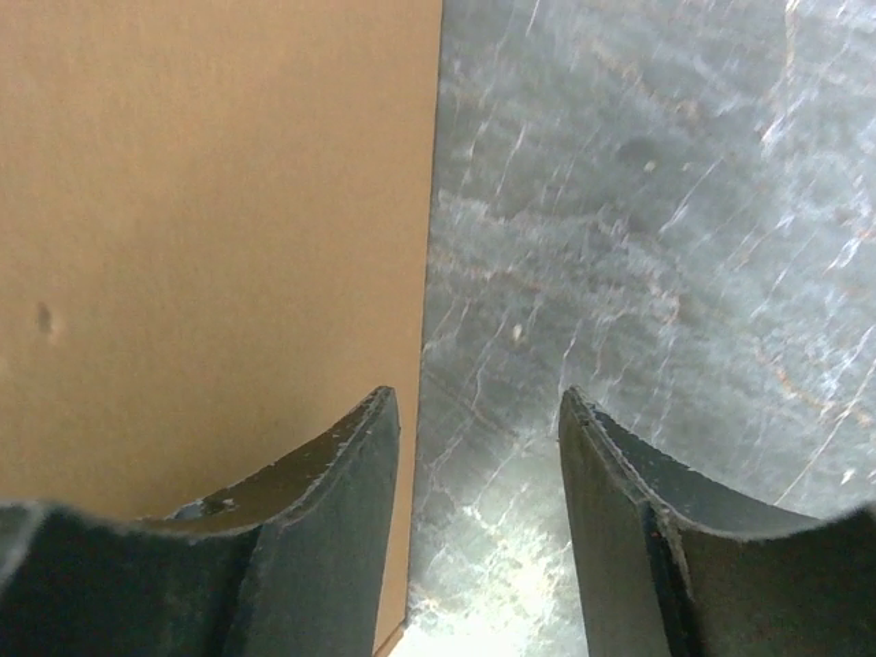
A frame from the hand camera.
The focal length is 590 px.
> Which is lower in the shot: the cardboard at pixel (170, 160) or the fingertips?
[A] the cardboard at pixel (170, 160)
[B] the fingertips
B
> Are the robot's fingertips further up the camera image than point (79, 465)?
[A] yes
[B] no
A
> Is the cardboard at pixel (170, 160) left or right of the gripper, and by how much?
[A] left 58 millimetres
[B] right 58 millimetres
A
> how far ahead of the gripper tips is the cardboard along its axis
14 millimetres.
